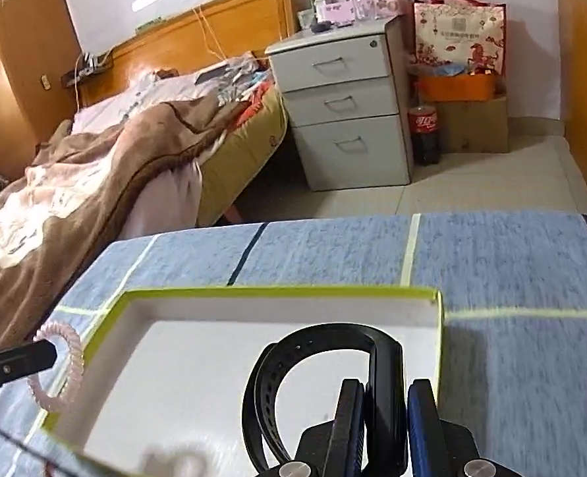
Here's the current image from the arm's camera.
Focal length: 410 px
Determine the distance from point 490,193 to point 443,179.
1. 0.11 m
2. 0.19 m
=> 2.
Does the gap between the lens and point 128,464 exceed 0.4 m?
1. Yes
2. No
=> 2.
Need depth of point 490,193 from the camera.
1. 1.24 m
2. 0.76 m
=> 1.
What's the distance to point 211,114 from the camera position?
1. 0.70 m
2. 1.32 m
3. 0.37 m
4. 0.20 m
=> 2.
